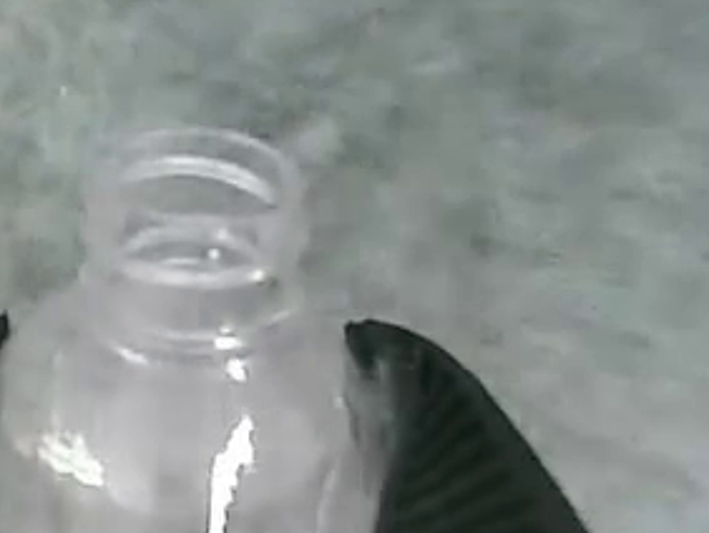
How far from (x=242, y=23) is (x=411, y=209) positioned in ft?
0.10

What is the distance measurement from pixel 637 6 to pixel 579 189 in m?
0.02

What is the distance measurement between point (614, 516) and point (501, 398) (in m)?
0.03

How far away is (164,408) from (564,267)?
54 millimetres

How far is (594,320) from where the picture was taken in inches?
5.90

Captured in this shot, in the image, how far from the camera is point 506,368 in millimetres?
153

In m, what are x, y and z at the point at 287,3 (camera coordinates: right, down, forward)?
(-0.007, -0.029, 0.124)

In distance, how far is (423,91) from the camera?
13.1cm

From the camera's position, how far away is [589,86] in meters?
0.13

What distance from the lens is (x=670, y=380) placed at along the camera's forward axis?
0.16m

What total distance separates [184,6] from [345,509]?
0.189 feet

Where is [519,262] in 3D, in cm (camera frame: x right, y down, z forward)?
(2.0, -0.1, 14.4)

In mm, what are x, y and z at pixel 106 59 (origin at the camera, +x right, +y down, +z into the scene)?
(-28, -24, 126)

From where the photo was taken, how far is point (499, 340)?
0.15 metres

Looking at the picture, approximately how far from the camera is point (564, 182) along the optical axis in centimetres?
13.9

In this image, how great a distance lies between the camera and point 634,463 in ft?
0.53

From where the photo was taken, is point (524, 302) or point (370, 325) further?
point (524, 302)

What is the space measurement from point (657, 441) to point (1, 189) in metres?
0.09

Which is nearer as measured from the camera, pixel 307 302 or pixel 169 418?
pixel 169 418

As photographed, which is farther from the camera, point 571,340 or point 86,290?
point 571,340

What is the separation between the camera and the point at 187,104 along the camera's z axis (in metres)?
0.13
